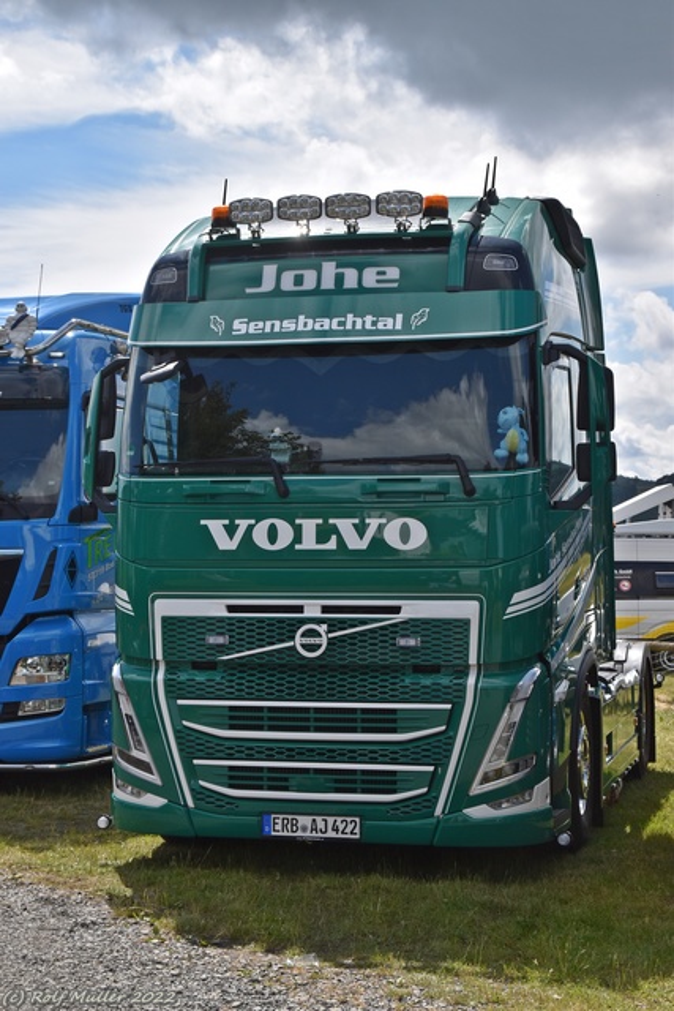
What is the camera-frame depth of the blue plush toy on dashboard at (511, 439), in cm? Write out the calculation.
Edges: (511, 406), (511, 465)
True span across the line of sight ~ 31.2 cm
Span in pixels = 465 - 406 = 59 px
Focal length ~ 1540 px
Distance from the camera = focal length * true span / span in pixels = 1540 * 31.2 / 59 = 814.4 cm
